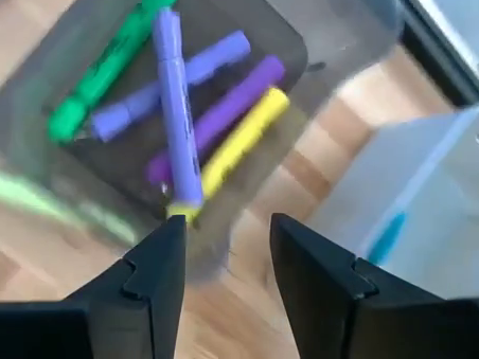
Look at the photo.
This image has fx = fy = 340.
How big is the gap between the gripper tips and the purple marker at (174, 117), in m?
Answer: 0.112 m
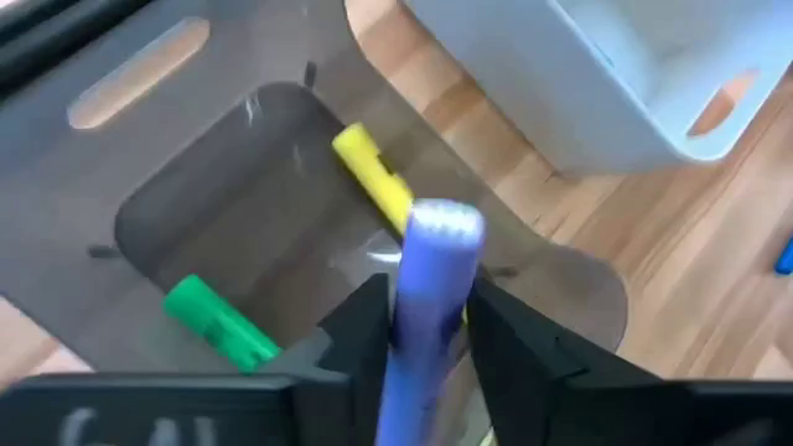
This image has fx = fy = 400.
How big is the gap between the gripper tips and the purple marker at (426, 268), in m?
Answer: 0.023 m
